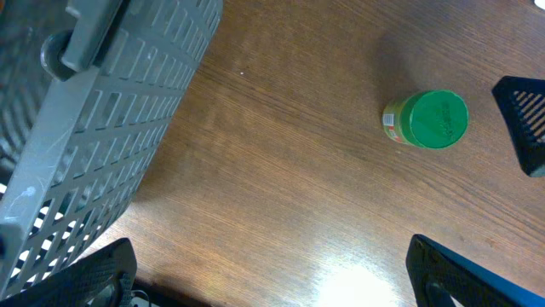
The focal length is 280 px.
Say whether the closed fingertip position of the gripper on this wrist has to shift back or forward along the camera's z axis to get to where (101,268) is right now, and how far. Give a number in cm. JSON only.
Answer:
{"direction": "back", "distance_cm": 1.8}

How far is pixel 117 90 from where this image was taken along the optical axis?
18.0cm

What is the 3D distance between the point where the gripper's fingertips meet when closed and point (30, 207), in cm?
15.2

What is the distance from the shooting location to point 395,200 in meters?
0.400

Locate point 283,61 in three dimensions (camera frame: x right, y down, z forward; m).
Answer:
(0.013, -0.127, 0.381)

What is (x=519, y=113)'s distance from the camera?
0.202m

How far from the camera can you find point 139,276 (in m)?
0.423

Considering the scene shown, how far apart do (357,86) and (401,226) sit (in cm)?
21.3

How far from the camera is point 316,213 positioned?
404mm

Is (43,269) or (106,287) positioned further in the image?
(43,269)

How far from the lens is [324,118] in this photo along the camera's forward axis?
388mm

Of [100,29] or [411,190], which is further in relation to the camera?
[411,190]

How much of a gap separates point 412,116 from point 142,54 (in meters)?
0.270

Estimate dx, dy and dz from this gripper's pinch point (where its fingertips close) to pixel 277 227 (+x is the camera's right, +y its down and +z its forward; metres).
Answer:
(0.005, 0.074, 0.313)

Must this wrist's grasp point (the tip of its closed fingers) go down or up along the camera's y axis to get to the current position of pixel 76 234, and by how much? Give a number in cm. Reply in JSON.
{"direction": "down", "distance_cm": 3.8}

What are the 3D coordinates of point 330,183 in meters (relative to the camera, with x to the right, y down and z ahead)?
(0.082, 0.042, 0.399)

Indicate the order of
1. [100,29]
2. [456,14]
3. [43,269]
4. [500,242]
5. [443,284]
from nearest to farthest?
1. [443,284]
2. [100,29]
3. [43,269]
4. [456,14]
5. [500,242]

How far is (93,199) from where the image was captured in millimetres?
243

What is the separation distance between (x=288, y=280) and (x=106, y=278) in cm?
37.9

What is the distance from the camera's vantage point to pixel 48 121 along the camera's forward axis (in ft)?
0.481

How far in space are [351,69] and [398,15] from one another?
0.094m

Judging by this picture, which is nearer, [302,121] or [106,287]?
[106,287]

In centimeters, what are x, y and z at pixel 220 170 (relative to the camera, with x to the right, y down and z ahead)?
(-7.8, 2.3, 39.9)

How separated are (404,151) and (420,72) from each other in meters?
0.111

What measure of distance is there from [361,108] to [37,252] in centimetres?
37.1

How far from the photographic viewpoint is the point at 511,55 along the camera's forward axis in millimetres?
374

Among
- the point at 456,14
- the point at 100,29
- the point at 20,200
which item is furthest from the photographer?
the point at 456,14
